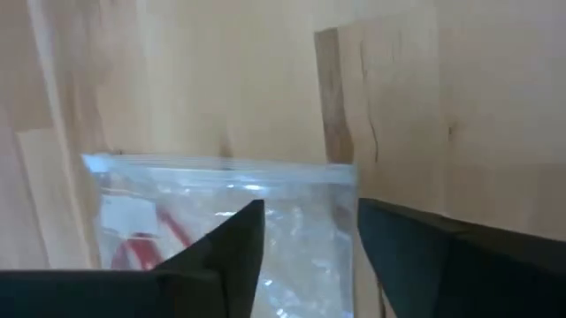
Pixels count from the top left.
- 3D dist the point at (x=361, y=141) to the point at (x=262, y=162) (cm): 5
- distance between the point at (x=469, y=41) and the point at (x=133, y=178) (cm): 17
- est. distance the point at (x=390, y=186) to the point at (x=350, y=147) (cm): 2
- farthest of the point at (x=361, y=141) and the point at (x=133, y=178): point at (x=133, y=178)
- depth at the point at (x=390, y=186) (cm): 11
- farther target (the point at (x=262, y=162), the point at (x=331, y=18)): point at (x=262, y=162)
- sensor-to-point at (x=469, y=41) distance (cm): 9
